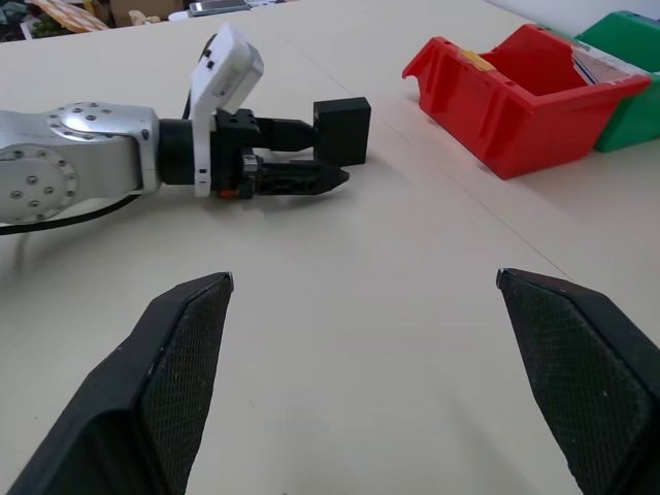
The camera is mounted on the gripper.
[request] what is distance of the spot at (x=555, y=189) to the camera
[reply] 35.9 centimeters
[request] What distance is the spot at (x=461, y=163) from the camera at?
[reply] 38.1 centimeters
[request] At what distance from the camera does the spot at (x=190, y=388) appear?
[reply] 7.4 centimeters
[request] Which is farther out, the spot at (x=166, y=161) or the spot at (x=277, y=472)?
[reply] the spot at (x=166, y=161)
[request] What's the depth to the spot at (x=436, y=201)?
[reply] 34.1 centimeters
[request] The spot at (x=166, y=161) is how far from the spot at (x=555, y=189)?
[reply] 32.5 centimeters
